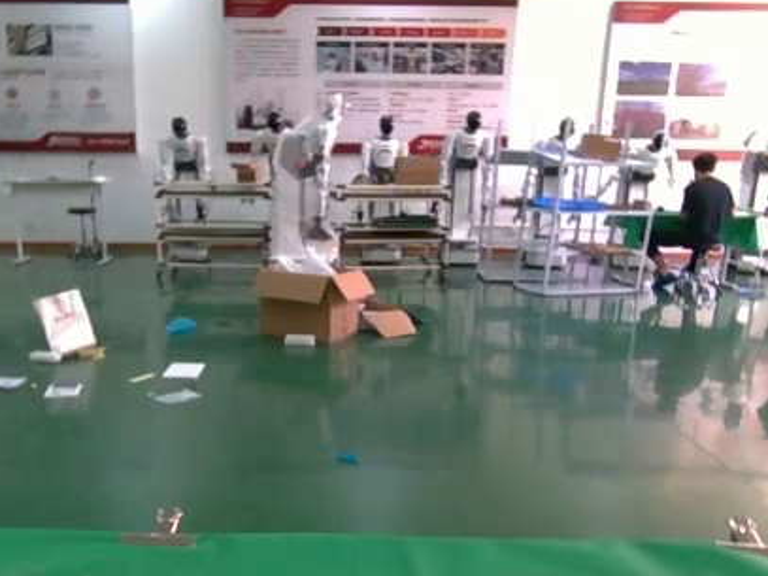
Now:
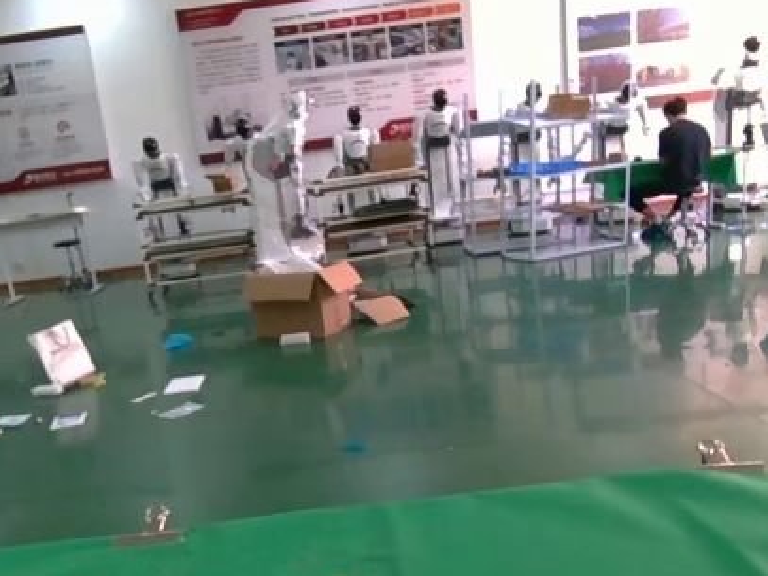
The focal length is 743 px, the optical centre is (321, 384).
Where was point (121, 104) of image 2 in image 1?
[156, 81]
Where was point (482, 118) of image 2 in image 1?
[512, 146]
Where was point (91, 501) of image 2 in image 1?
[76, 475]
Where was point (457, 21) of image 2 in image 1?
[500, 47]
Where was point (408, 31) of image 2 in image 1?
[450, 49]
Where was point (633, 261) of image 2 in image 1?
[641, 309]
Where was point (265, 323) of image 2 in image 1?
[271, 320]
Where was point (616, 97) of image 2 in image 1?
[647, 144]
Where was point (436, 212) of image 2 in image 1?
[454, 233]
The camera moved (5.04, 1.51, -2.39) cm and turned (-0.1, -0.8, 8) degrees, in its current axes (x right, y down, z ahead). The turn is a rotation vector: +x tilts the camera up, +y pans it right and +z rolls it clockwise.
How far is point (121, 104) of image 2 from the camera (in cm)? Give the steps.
Match in image 1: (156, 81)
Lens distortion: small
Corrected for the turn = (156, 81) rotated by (0.1, 0.8, -8) degrees = (126, 106)
Parallax in x = 126 - 121 = 5 px, too small to triangulate
Estimated depth ≈ 648.1 cm
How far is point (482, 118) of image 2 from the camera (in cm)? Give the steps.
Match in image 1: (512, 146)
Lens distortion: small
Corrected for the turn = (512, 146) rotated by (0.1, 0.8, -8) degrees = (488, 119)
Parallax in x = 488 - 482 = 6 px, too small to triangulate
Estimated depth ≈ 666.3 cm
